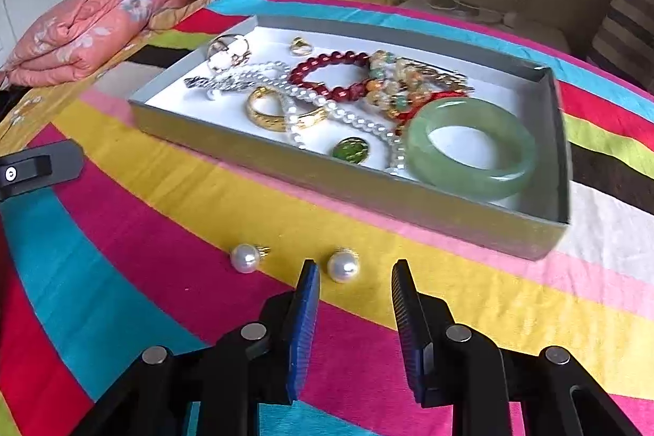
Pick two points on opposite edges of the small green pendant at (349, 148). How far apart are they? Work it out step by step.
Actual size ≈ 1.9 cm
Edge pixels: (336, 144), (367, 154)
Size in the image = √((367 − 336)² + (154 − 144)²) = 33 px
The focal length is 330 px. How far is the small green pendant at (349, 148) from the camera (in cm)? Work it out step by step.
Distance from the camera = focal length × actual size / size in the image = 330 × 1.9 / 33 = 19.0 cm
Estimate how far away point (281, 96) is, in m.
0.216
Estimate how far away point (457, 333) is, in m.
0.075
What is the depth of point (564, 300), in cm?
12.6
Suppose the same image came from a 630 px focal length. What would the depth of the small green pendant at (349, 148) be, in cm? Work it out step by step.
Distance from the camera = focal length × actual size / size in the image = 630 × 1.9 / 33 = 36.3 cm
